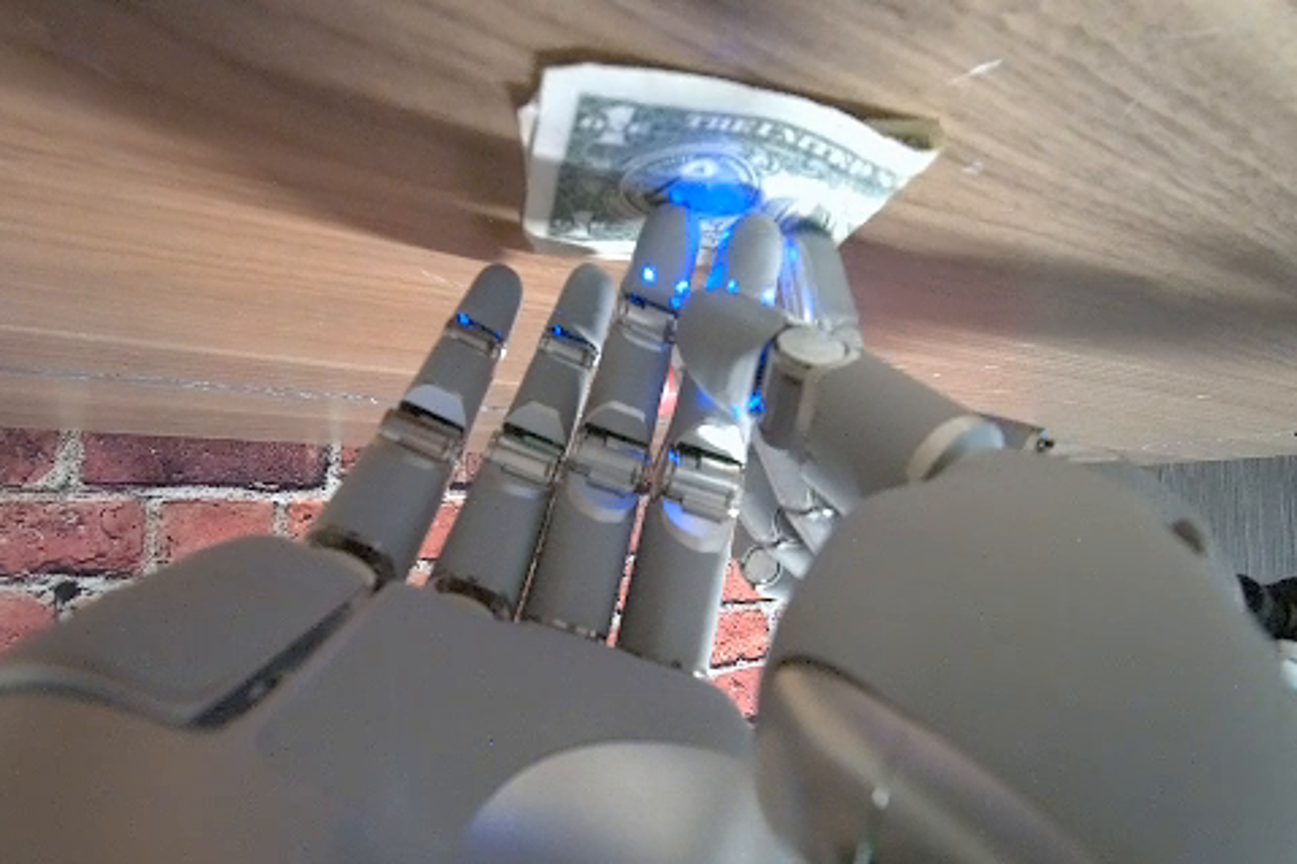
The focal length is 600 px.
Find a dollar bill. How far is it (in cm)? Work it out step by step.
Position in the image: (645, 136)
Edge pixels: (526, 155), (904, 184)
Size in pixels = √((904 - 526)² + (184 - 155)²) = 379 px
True size ≈ 7.7 cm
Distance = focal length × true size / size in pixels = 600 × 7.7 / 379 = 12.2 cm
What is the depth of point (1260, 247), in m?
0.150
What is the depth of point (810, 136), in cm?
11.0
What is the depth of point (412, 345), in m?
0.230
